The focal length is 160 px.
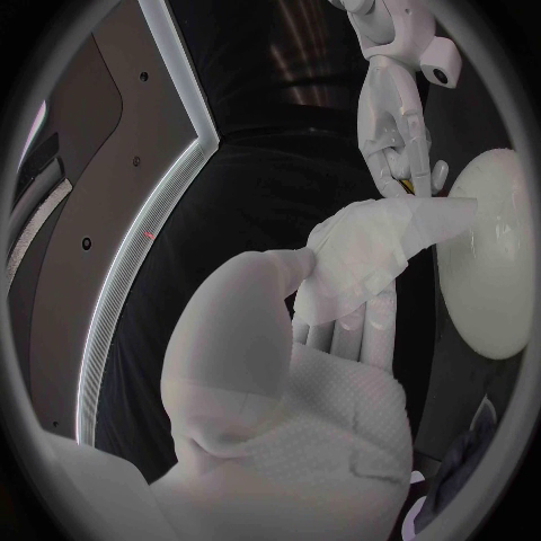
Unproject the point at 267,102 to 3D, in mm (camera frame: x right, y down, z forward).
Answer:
(-37, -1050, 910)

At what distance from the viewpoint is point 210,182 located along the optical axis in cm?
109.9

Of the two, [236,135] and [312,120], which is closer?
[312,120]

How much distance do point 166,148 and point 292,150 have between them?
100.8 centimetres

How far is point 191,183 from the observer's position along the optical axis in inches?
46.58

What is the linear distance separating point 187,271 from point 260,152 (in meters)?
0.895

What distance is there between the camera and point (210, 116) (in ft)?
3.604

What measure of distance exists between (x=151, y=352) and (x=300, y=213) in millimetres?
1070

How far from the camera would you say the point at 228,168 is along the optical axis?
1103 mm

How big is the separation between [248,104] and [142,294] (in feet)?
4.722

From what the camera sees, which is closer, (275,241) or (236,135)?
(275,241)

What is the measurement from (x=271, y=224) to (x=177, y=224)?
0.749 m

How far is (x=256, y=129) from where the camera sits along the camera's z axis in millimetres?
1122

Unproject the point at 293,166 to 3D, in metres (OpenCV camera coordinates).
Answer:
(0.141, -0.563, 0.928)

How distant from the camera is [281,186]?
34.65 inches

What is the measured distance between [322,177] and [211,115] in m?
1.179

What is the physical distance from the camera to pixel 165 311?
770mm

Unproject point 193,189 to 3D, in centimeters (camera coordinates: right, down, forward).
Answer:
(-67.0, -55.4, 112.9)

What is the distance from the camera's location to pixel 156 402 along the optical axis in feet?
1.908

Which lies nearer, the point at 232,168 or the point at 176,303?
the point at 176,303

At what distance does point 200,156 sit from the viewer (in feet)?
3.871
